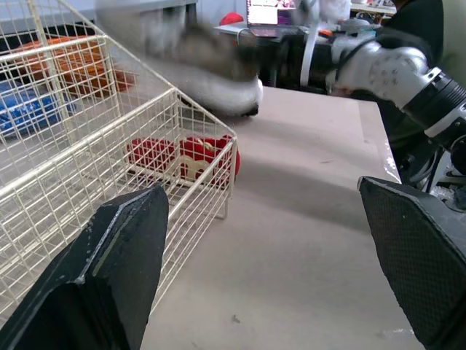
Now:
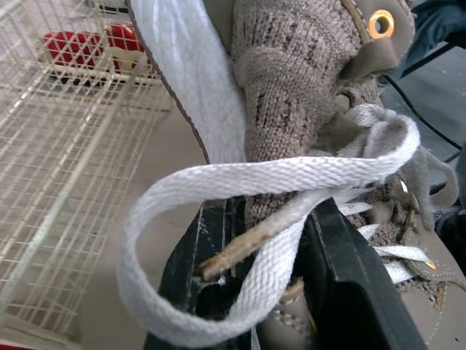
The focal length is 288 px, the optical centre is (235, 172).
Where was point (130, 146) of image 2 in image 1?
[179, 248]
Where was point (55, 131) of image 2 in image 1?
hidden
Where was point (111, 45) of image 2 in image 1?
[182, 155]
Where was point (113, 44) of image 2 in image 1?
[184, 155]
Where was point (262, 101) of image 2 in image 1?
moved
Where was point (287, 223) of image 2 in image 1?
out of view
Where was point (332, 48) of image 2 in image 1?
moved
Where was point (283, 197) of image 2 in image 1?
out of view
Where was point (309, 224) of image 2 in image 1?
moved
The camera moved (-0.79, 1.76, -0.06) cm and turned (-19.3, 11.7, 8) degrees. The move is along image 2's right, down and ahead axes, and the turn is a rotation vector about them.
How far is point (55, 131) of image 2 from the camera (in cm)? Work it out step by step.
Same point in image 1: hidden, so can't triangulate
Depth by eye ≈ 29.2 cm
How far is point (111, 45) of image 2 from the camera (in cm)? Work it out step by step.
Same point in image 1: (182, 155)
Lens distortion: small
With the camera's turn undone = (182, 155) rotated by (19.3, -11.7, -8) degrees = (101, 61)
Parallax in y = 61 - 45 = 16 px
Pixels from centre = 61 - 172 = -111 px
Depth = (focal length × move down - pixels from centre × move ahead) / parallax = (288 × 1.76 - (-111) × (-0.06)) / 16 = (506.88 - 6.66) / 16 = 500.22 / 16 = 31.3 cm
